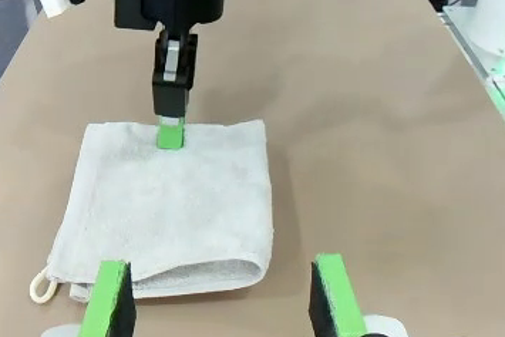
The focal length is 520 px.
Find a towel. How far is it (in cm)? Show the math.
Position in the image: (184, 214)
Edges: (65, 213), (271, 204)
Size in pixels = sqrt((271 - 65)^2 + (213 - 204)^2) = 206 px
Actual size ≈ 18.2 cm
Distance = focal length * actual size / size in pixels = 520 * 18.2 / 206 = 45.9 cm
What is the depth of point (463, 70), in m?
0.569
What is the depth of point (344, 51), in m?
0.611
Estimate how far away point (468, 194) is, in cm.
42.9
